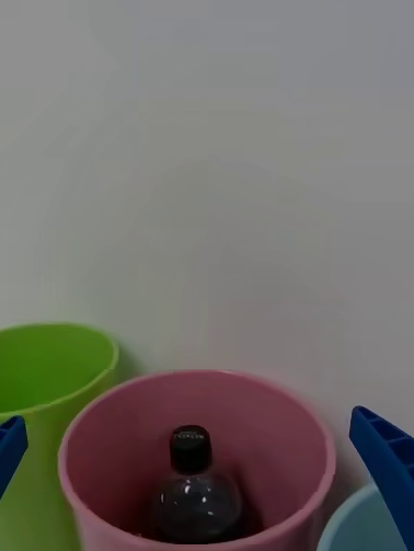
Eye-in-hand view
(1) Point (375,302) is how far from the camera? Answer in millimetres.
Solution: 271mm
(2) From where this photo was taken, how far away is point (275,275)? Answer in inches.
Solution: 12.0in
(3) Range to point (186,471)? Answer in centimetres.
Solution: 28.7cm
